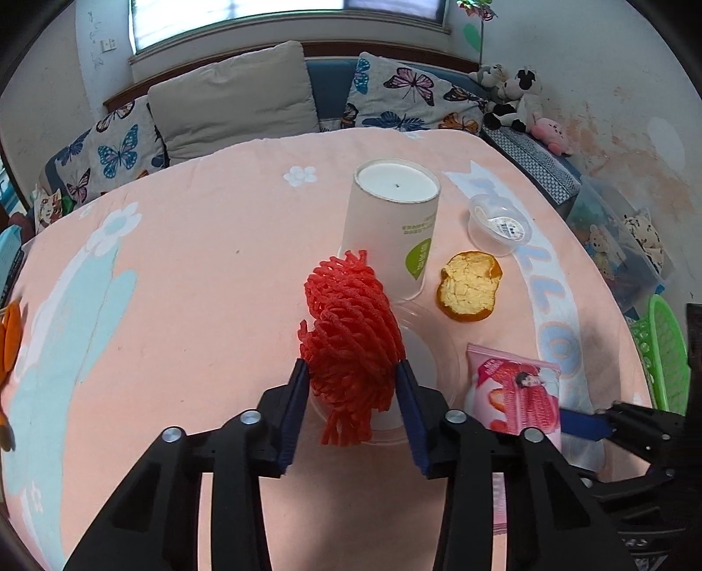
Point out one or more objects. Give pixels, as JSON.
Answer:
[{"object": "red foam fruit net", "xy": [351, 338]}, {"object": "green basket", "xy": [665, 352]}]

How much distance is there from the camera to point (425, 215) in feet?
0.463

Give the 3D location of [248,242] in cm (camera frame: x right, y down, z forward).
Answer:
(-8.9, -4.9, 22.2)

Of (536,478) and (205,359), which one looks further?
(205,359)

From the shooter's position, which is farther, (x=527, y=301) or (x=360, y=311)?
(x=527, y=301)

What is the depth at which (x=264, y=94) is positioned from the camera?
0.679 m

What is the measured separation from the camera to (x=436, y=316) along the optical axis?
19.0 centimetres

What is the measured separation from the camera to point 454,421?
7.4 centimetres

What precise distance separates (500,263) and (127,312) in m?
0.344

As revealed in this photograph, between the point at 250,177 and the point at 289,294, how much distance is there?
17.8cm

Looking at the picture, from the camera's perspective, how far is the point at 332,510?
0.117m

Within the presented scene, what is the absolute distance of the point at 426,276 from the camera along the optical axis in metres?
0.210

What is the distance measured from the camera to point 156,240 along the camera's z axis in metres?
0.223

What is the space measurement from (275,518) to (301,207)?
25.3 centimetres

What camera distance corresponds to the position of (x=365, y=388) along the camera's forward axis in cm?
12.1

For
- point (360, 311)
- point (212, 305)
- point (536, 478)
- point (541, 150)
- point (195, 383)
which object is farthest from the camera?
point (541, 150)

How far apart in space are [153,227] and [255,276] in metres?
0.158

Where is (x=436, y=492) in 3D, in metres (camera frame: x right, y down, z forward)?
(0.051, 0.114, 0.123)
